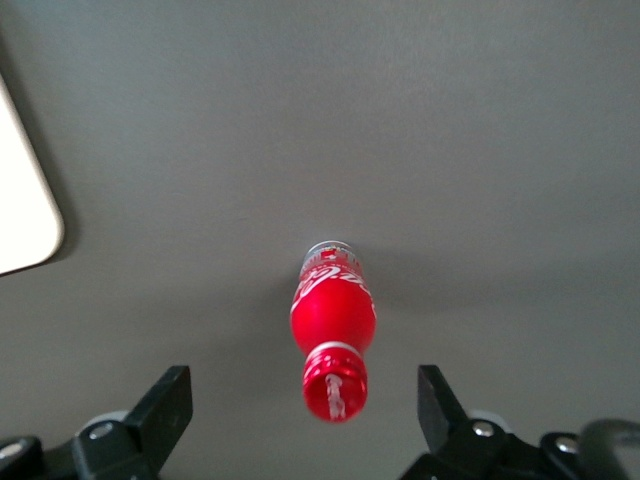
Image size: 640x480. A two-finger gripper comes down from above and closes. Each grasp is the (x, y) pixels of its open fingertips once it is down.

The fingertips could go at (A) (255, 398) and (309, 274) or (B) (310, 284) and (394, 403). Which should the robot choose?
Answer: B

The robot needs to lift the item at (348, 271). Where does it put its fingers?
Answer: [[281, 343], [388, 342]]

